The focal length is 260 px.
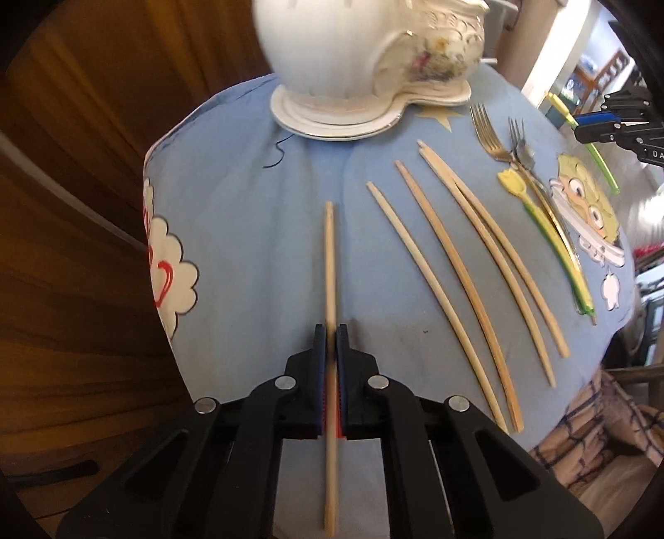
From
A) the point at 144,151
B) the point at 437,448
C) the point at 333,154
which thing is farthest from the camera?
the point at 144,151

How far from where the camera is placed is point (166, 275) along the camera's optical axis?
0.142 m

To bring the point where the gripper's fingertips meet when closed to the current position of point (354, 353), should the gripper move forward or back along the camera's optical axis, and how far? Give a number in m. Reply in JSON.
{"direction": "back", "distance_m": 0.032}

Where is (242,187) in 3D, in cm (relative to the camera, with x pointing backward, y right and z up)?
(-15.3, -5.6, 5.5)

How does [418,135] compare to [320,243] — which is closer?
[320,243]

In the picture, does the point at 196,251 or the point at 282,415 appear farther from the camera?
the point at 196,251

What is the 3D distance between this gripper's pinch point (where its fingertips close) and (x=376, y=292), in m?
0.036

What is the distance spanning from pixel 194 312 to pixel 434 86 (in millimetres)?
234

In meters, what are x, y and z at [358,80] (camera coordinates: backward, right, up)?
(-0.109, 0.016, 0.104)

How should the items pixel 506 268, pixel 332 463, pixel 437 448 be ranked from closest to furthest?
pixel 437 448
pixel 332 463
pixel 506 268

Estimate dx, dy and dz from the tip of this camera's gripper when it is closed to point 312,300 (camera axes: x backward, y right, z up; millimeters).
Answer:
(-4, -8, 20)

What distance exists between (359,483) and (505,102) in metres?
0.372

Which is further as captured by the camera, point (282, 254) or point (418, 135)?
point (418, 135)

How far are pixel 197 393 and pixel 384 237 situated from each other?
144mm

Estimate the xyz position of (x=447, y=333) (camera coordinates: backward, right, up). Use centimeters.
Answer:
(-12.9, 6.6, -3.4)

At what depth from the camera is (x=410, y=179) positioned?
15.5 centimetres

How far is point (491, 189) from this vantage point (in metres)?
0.156

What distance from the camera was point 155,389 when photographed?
0.272m

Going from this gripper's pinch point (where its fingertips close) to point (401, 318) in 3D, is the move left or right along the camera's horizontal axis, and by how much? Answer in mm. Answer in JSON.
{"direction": "right", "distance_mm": 39}

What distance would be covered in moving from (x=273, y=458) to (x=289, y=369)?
0.134ft

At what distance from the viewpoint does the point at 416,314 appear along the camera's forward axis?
0.435 feet

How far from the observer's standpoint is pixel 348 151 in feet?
0.535

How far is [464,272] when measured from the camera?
0.137 meters

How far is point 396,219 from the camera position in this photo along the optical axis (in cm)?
14.8

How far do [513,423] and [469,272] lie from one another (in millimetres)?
106

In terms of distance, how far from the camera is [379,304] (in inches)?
5.28

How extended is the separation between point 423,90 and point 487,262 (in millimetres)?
141
